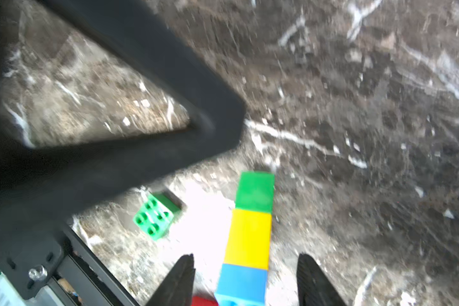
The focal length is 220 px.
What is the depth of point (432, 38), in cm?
21.4
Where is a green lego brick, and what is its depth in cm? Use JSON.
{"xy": [256, 196], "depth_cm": 18.2}
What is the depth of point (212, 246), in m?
0.222
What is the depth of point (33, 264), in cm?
24.1
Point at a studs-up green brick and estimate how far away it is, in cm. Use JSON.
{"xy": [154, 218], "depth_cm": 21.6}
